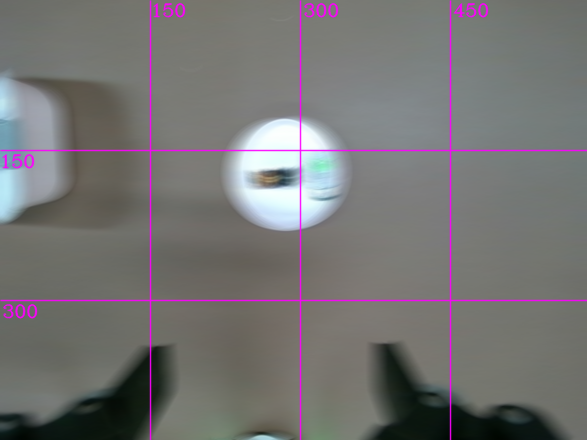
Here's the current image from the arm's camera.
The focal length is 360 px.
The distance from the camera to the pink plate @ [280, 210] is 61.3 cm.
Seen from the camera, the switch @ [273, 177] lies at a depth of 57.2 cm.
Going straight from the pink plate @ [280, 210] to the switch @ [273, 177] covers 6.6 cm.
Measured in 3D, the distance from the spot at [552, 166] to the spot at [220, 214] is 55.8 cm.
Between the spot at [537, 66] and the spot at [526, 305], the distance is 39.5 cm.
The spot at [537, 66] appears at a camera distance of 54.8 cm.
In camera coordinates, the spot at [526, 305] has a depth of 61.6 cm.
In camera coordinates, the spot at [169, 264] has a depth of 64.9 cm.
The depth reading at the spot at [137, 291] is 66.3 cm.
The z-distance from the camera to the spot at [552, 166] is 57.2 cm.
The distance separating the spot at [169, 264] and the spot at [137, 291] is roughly 8.5 cm.
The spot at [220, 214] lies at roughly 62.5 cm from the camera.
